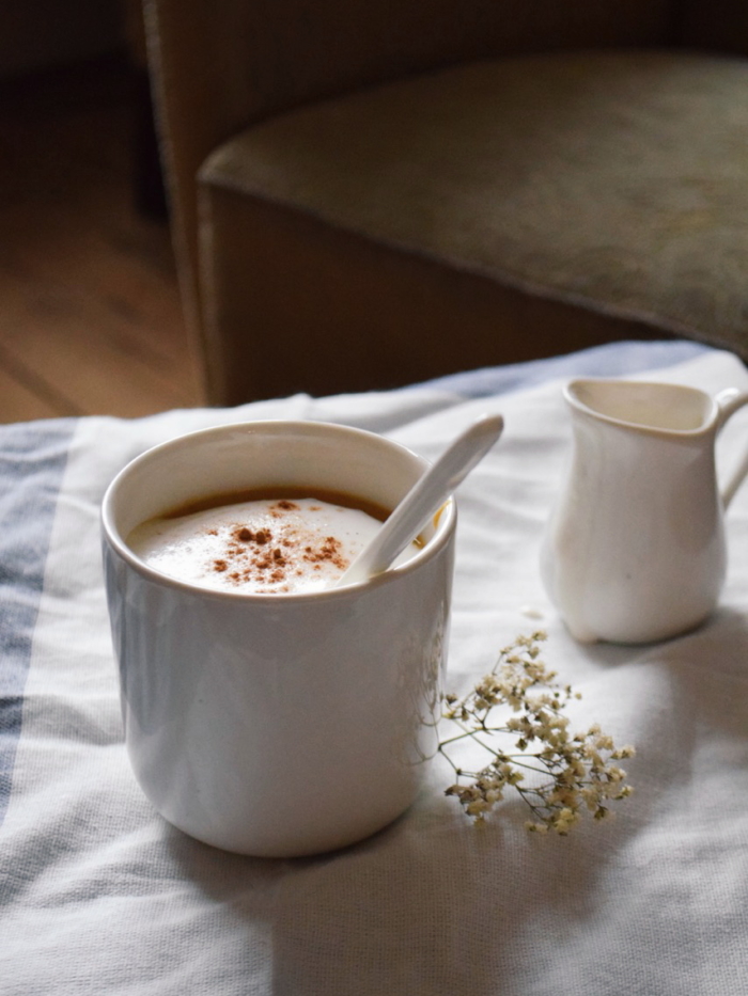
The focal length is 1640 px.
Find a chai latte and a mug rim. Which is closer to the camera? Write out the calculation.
Chai latte: pixel (262, 541), depth ≈ 40.6 cm
Mug rim: pixel (267, 598), depth ≈ 36.0 cm
Comparison: 36.0 < 40.6
Closer: mug rim
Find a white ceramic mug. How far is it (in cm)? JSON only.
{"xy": [278, 662], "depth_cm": 36.7}
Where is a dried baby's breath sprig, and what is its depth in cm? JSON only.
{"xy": [535, 745], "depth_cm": 43.6}
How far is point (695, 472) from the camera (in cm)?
46.9
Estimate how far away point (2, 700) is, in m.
0.44
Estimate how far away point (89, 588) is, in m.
0.50
